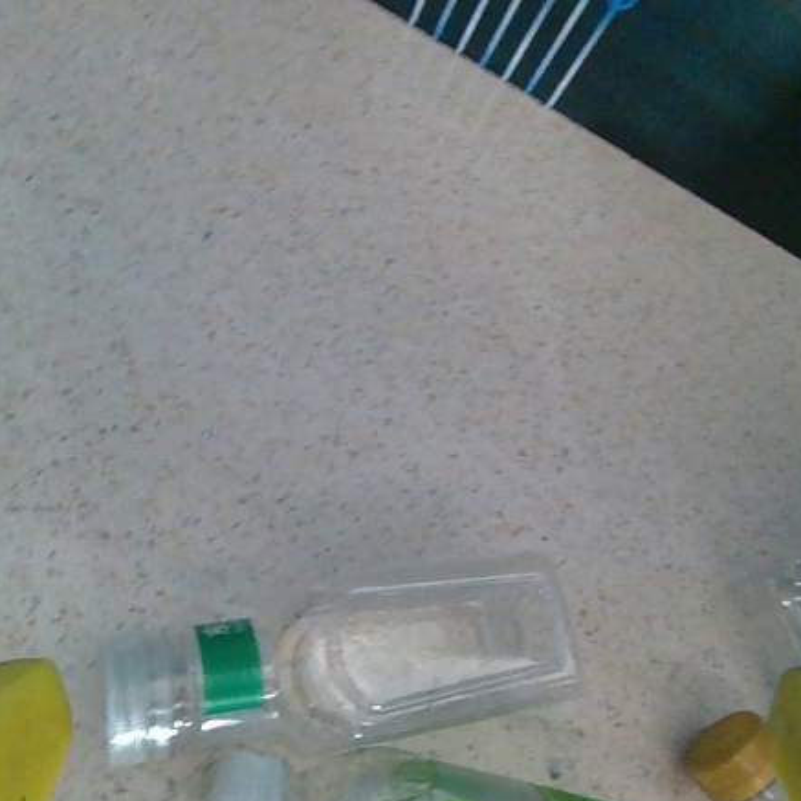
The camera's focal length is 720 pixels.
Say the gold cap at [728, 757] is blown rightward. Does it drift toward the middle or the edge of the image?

the edge

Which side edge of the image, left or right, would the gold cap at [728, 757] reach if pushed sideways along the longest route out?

left

